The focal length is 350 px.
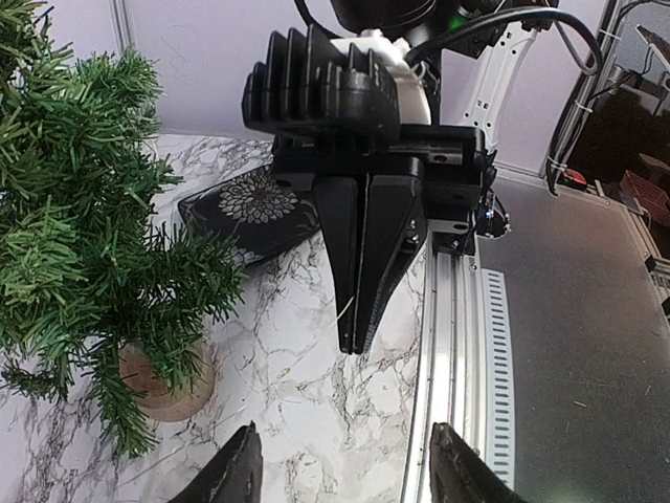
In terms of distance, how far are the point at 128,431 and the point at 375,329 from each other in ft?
0.567

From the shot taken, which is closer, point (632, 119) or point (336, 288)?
point (336, 288)

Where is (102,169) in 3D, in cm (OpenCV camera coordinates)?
(-14.2, -5.3, 17.2)

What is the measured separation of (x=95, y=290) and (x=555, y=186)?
83.1cm

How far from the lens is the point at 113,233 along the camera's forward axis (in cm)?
14.9

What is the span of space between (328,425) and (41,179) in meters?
0.341

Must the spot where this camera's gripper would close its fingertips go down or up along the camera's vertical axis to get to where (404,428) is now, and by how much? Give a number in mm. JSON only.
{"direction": "down", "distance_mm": 133}

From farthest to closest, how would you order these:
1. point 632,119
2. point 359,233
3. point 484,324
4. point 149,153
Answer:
point 632,119 → point 149,153 → point 484,324 → point 359,233

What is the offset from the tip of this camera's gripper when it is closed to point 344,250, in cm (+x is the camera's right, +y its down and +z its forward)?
(0.0, -5.6, 5.7)

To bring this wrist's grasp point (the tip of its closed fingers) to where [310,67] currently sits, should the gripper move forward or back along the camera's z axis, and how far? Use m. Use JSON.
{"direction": "back", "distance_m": 0.018}

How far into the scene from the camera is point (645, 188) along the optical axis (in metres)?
1.179

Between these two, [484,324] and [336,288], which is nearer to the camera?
[336,288]

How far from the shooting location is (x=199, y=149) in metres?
0.689

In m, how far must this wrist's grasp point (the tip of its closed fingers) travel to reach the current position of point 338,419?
0.291

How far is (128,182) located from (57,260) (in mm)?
82

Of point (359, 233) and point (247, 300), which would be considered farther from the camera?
point (247, 300)

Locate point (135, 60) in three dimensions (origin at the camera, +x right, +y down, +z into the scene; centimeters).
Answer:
(-12.3, -11.8, 16.4)

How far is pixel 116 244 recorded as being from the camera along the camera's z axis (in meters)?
0.152

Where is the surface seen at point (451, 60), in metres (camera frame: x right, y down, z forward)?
(0.212, -0.381, 0.586)

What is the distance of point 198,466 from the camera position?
1.010 ft

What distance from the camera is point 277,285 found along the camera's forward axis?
47.1cm

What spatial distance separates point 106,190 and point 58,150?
0.046 meters

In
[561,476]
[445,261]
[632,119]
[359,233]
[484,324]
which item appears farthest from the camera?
[632,119]

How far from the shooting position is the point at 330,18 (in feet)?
1.876

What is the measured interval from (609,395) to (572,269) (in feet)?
0.763

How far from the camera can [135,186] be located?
0.659 ft

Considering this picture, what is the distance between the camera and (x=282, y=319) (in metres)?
0.437
